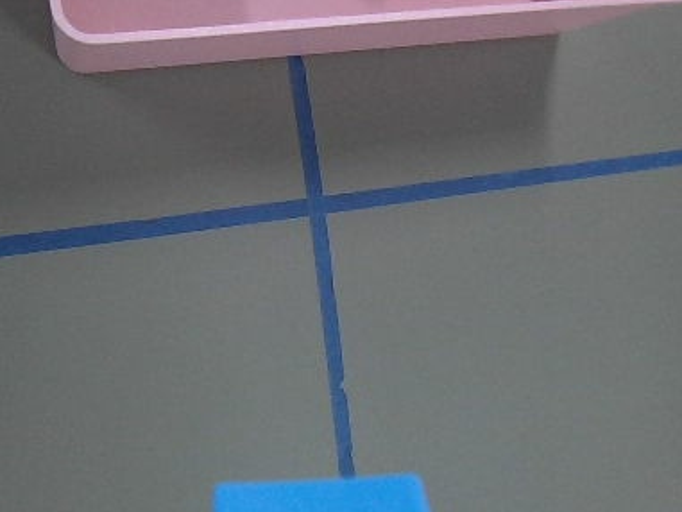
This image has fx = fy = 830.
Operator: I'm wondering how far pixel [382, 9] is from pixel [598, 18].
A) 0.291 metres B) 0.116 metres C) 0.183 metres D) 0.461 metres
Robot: B
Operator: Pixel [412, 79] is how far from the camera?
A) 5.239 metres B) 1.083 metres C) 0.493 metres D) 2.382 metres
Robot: C
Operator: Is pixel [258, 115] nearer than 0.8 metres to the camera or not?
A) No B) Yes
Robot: B
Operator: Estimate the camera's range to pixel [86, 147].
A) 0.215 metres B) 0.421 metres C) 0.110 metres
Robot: B
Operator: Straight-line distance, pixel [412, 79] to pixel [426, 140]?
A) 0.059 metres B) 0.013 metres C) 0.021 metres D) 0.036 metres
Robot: D
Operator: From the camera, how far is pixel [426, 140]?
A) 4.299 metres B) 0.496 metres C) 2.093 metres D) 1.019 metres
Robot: B
